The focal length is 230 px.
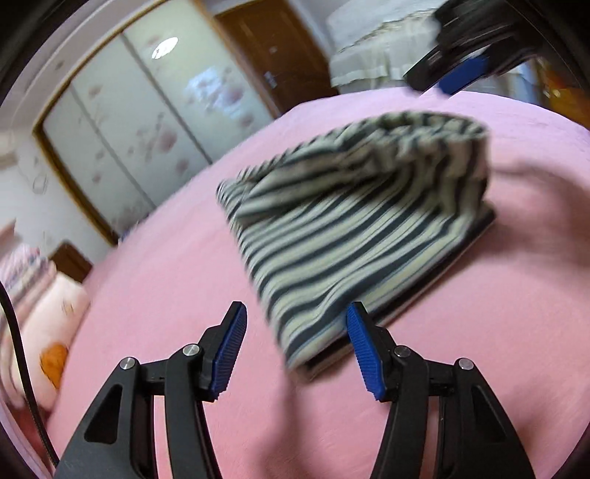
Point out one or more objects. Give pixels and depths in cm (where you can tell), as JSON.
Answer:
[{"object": "black cable", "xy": [22, 369]}, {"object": "garment", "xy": [361, 228], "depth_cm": 17.5}]

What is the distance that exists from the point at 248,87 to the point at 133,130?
1.122 metres

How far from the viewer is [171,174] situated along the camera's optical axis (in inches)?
71.56

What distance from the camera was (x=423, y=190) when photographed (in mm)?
163

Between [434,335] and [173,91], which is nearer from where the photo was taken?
[434,335]

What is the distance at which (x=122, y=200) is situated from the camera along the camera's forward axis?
5.790 ft

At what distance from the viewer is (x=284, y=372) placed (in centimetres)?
14.8

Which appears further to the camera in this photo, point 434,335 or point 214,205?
point 214,205

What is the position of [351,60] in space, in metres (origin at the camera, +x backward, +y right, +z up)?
(-1.108, 0.393, 1.279)

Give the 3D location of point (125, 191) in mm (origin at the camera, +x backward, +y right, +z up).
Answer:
(-1731, -1653, 564)

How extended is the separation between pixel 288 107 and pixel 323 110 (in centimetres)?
199.3

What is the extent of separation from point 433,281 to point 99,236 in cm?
263.2

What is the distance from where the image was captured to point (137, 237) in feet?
3.369

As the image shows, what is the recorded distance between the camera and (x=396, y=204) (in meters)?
0.174

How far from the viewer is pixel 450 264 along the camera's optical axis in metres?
0.132

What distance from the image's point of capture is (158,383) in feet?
0.197

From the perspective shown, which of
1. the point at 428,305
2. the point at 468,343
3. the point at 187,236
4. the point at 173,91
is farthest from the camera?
the point at 173,91

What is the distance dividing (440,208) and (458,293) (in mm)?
69
